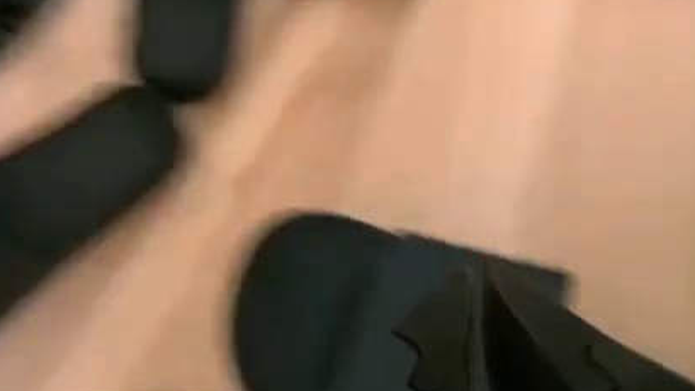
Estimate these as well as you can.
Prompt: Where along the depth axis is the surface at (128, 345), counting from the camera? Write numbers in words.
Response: Thirty-nine centimetres.

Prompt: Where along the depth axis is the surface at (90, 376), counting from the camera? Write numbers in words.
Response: Thirty-nine centimetres.

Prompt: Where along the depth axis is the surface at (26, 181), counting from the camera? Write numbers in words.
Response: Forty-one centimetres.

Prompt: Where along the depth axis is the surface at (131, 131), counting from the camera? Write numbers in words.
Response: Forty-two centimetres.

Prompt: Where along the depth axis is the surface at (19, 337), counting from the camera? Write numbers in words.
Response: Forty centimetres.

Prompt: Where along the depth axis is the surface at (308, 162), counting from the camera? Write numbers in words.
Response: Forty-five centimetres.

